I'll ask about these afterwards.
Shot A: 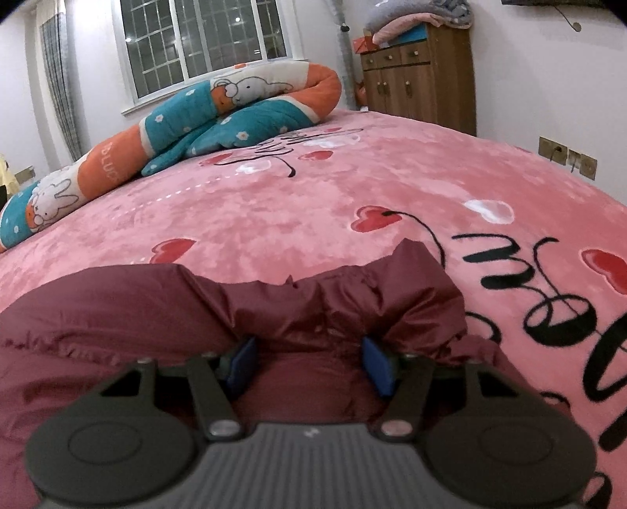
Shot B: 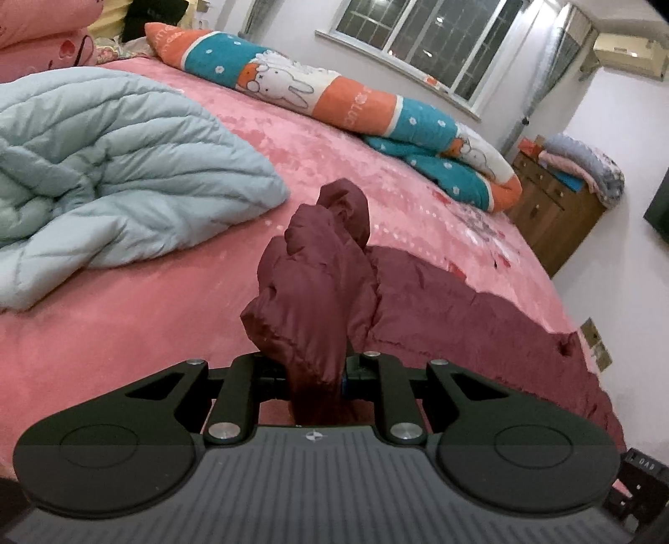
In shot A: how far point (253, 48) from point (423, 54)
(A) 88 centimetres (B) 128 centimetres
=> B
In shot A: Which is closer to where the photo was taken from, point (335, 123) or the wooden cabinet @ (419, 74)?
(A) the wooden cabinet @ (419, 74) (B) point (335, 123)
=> B
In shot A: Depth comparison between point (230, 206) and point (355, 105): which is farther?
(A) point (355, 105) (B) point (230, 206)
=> A
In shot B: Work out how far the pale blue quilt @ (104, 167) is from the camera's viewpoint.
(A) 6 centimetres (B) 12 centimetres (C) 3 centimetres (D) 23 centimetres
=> D
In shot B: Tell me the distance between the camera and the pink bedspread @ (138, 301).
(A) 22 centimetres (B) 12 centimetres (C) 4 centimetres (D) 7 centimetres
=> A
